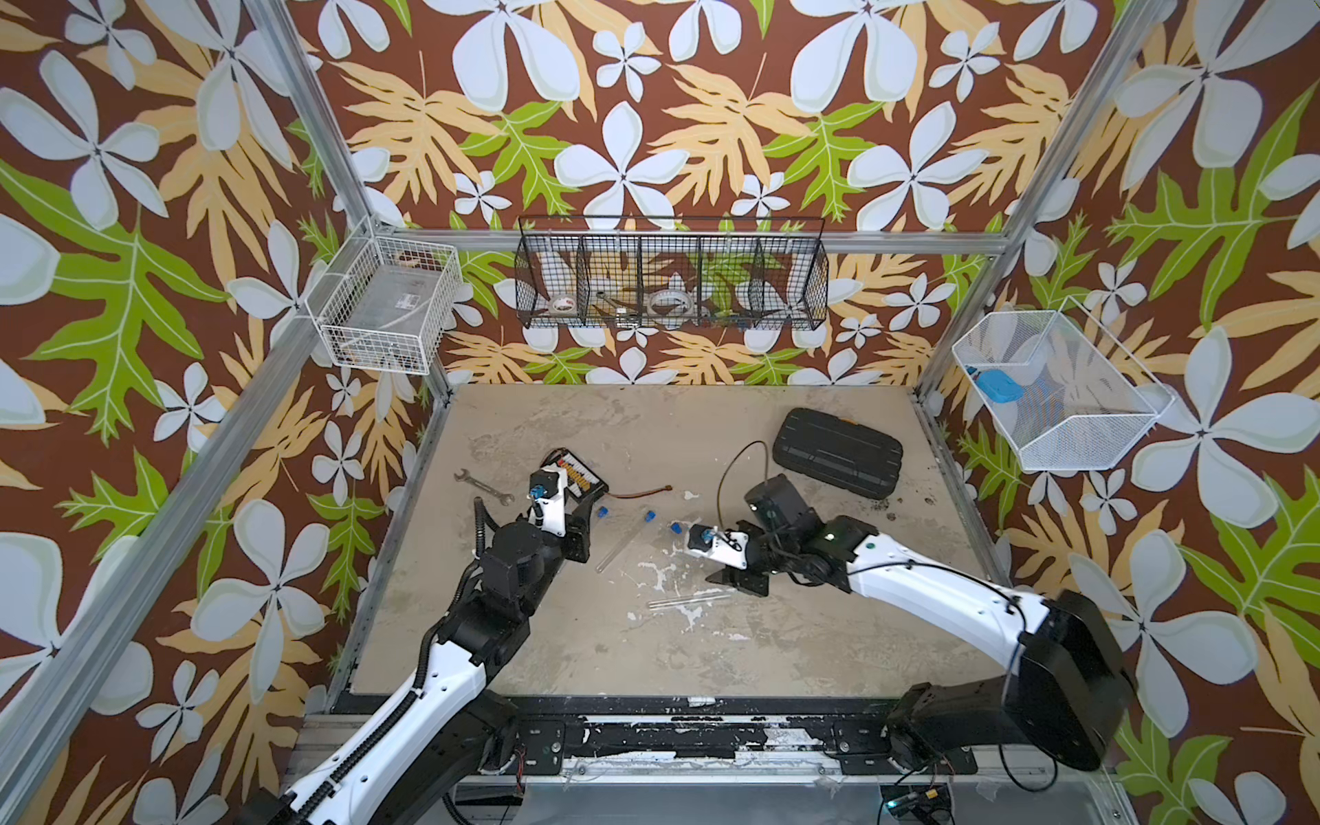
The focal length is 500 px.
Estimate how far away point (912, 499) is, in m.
1.036
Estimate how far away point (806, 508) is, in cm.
65.6
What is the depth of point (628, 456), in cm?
110.6
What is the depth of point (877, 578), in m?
0.546
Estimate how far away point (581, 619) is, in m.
0.884
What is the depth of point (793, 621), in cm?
88.0
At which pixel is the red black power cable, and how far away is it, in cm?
(669, 487), 104.8 cm
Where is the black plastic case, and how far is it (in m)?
(812, 445), 1.050 m
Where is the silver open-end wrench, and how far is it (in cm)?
(503, 498), 103.1 cm
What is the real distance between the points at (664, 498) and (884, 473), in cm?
44.2
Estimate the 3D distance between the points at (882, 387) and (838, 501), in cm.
38.7
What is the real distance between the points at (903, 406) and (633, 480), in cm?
68.5
